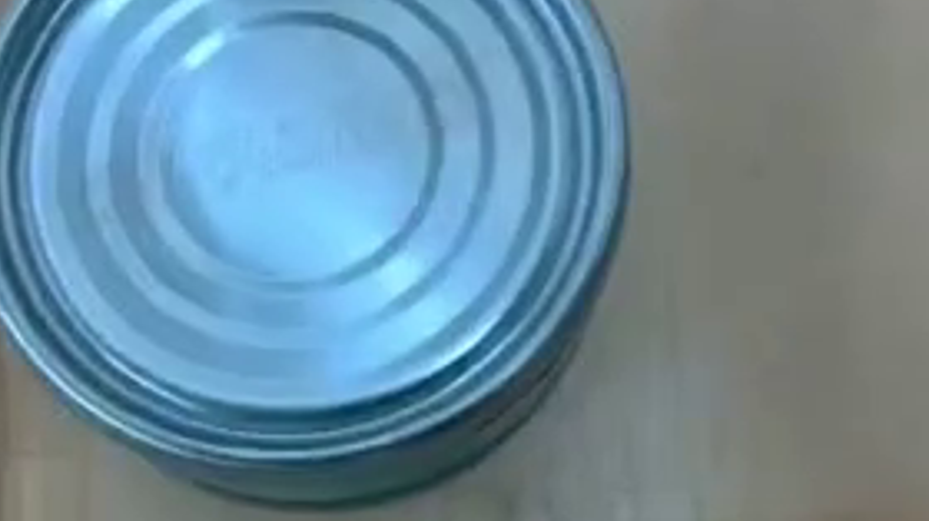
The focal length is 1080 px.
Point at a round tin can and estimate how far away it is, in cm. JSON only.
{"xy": [293, 167], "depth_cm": 13.1}
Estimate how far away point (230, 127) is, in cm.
13.3
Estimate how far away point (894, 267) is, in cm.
15.6
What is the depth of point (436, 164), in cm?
12.8
